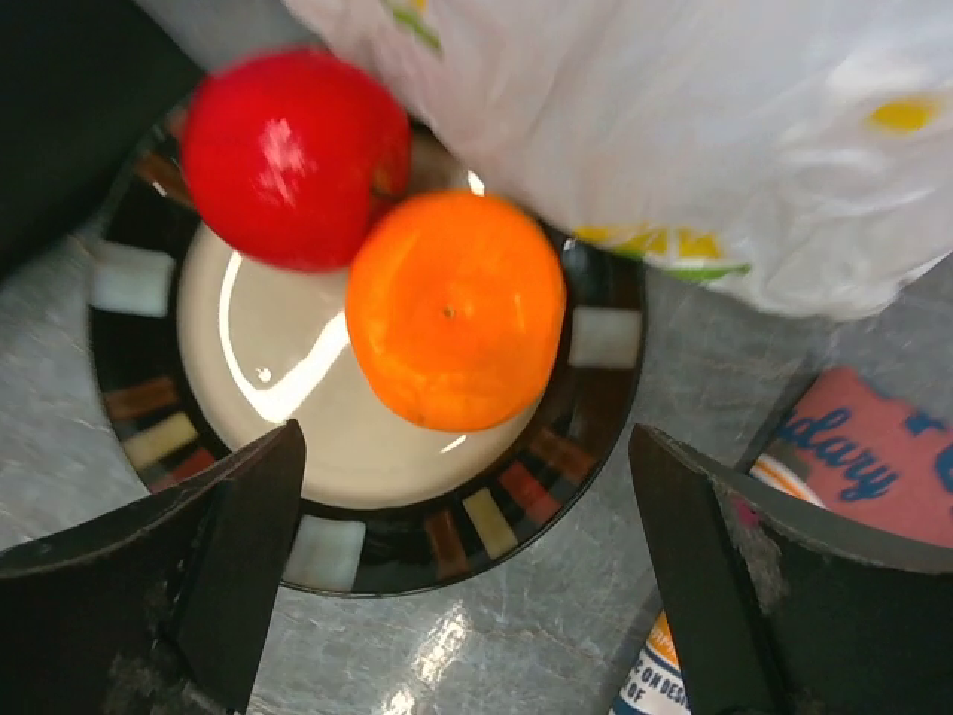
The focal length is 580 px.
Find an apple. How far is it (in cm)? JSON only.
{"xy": [294, 157], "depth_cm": 17.7}
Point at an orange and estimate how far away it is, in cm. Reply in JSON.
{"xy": [454, 310], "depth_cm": 18.9}
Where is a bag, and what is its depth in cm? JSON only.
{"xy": [716, 133], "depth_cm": 14.4}
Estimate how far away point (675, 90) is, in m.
0.139
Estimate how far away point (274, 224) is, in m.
0.185
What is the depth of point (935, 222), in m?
0.160
